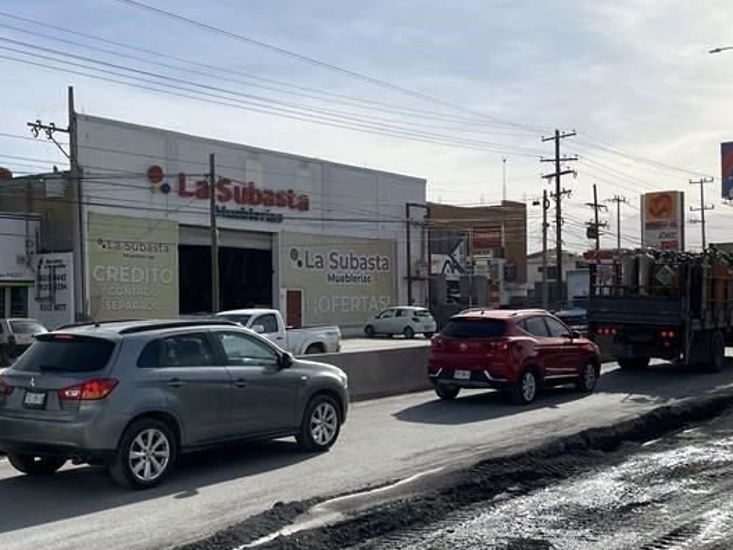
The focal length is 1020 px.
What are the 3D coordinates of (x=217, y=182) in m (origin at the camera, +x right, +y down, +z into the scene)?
(-7.19, -4.49, 51.06)

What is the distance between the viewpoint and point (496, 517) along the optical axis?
8.57 m

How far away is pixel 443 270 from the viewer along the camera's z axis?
66749 millimetres

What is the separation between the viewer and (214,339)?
37.7 ft

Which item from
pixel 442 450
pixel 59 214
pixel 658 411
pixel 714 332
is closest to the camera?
pixel 442 450

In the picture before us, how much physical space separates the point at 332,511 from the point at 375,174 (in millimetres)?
53283

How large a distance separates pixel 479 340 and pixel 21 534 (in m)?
9.96

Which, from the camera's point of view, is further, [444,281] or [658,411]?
[444,281]

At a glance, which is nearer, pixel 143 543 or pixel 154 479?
pixel 143 543

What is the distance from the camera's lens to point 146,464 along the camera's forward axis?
10.4m

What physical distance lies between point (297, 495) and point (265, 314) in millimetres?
14998

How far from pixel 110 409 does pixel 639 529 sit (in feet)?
16.8

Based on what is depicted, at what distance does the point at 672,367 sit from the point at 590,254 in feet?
119

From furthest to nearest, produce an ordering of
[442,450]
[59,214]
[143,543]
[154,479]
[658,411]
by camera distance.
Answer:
1. [59,214]
2. [658,411]
3. [442,450]
4. [154,479]
5. [143,543]

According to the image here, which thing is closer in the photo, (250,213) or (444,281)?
(250,213)

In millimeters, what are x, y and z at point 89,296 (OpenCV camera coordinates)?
(-11480, 921, 44242)

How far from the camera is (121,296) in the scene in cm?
4639

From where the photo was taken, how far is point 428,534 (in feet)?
26.4

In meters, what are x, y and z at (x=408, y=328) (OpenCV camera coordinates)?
(2.27, 2.85, 54.34)

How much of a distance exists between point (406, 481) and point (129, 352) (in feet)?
9.95

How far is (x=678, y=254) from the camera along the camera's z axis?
927 inches

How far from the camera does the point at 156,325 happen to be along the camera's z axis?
36.6ft

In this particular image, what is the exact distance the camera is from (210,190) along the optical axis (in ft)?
154
